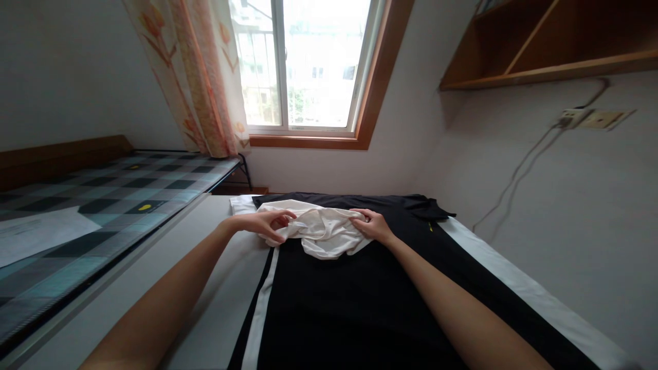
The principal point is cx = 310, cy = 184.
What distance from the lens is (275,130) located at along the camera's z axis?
1174 millimetres

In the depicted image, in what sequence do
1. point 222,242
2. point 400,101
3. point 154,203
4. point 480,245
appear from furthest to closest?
point 400,101 → point 154,203 → point 480,245 → point 222,242

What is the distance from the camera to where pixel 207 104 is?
2.960 ft

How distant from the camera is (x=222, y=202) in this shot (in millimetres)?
558

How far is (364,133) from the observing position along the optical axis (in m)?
1.145

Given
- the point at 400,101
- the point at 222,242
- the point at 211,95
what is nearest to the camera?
the point at 222,242

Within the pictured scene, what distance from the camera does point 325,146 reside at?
1221mm

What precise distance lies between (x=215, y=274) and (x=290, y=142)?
110.3 cm

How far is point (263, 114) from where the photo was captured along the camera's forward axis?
22.855 feet

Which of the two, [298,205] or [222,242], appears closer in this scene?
[222,242]

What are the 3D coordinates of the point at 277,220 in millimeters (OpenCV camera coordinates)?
(-88, 126, 434)

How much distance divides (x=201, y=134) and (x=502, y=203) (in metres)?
1.727

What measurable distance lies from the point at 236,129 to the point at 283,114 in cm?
35.1

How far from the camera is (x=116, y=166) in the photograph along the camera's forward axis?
3.416 ft

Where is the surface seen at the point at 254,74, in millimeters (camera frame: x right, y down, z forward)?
(-1974, -5205, 5789)

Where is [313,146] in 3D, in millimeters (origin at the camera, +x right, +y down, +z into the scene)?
(30, -386, 1217)

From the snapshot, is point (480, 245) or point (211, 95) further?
point (211, 95)

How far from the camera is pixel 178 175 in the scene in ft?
2.987

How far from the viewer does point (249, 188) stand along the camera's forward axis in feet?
4.529

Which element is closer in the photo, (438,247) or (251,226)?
(251,226)

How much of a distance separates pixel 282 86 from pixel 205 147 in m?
0.716

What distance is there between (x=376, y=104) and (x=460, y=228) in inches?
41.15

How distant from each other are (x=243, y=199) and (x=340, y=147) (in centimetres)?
90.4
